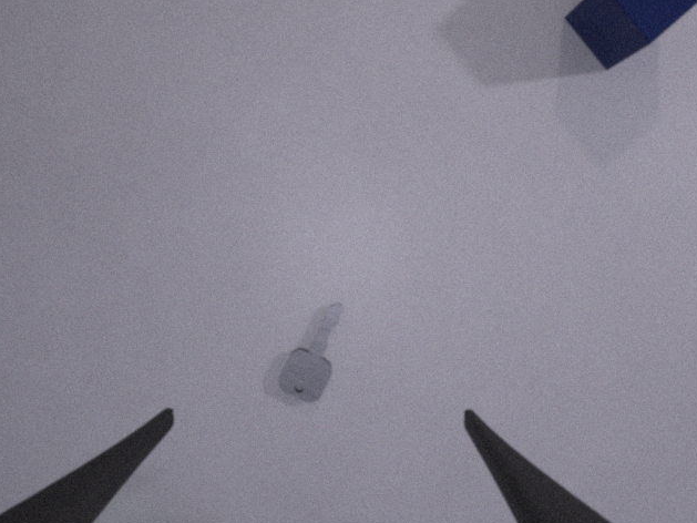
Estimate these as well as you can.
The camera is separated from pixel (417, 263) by 21 centimeters.
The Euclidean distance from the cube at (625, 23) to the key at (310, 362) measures 19 centimeters.
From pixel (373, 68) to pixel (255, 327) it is 13 centimeters.
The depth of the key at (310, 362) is 21 centimeters.
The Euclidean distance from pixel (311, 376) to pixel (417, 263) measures 7 centimeters.
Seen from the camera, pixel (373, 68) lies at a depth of 21 centimeters.
